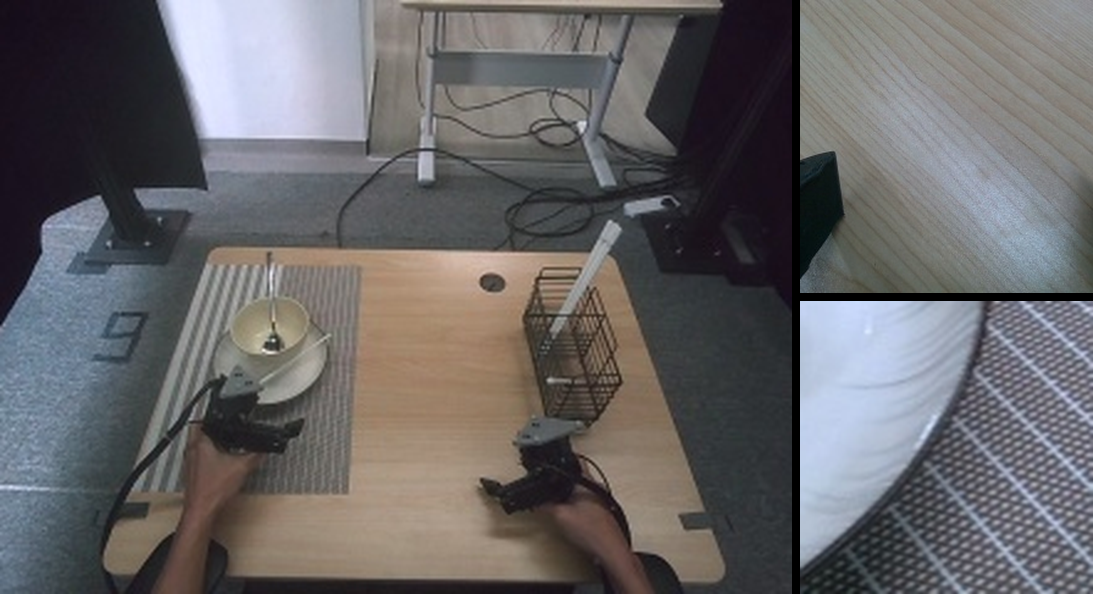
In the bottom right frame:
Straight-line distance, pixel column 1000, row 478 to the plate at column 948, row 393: 3.4 centimetres.
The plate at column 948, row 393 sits 11.1 centimetres from the camera.
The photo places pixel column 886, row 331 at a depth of 14.4 centimetres.
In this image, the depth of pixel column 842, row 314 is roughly 15.0 centimetres.
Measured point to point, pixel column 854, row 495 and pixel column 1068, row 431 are 6.0 centimetres apart.
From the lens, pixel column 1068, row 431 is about 14.7 centimetres away.
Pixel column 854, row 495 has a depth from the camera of 10.8 centimetres.
